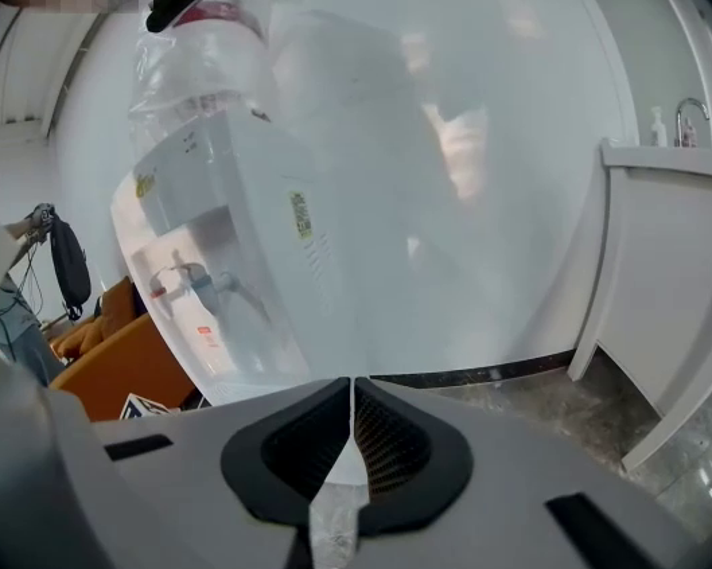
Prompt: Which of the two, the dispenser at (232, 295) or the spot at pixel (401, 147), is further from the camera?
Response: the spot at pixel (401, 147)

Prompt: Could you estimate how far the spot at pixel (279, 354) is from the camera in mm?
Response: about 273 millimeters

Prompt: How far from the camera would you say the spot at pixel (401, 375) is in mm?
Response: about 696 millimeters

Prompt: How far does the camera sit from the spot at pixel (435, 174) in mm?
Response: about 412 millimeters

